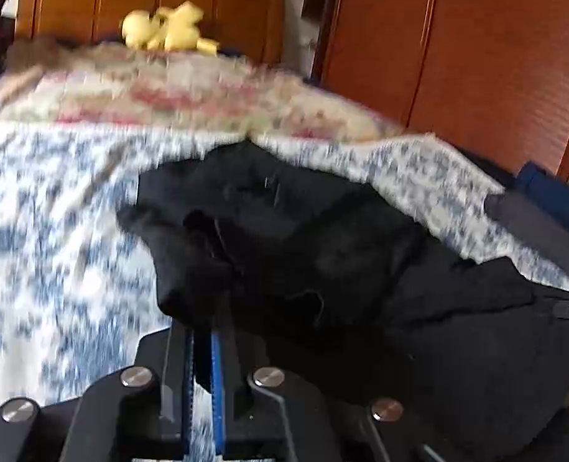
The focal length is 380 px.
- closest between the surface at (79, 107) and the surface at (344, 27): The surface at (79, 107)
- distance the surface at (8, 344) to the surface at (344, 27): 187.9 centimeters
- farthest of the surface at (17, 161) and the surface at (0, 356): The surface at (17, 161)
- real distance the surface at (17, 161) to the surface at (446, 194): 86.7 centimeters
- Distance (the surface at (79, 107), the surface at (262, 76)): 101.7 centimeters
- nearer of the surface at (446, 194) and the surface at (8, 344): The surface at (8, 344)
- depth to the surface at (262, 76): 167.2 centimeters
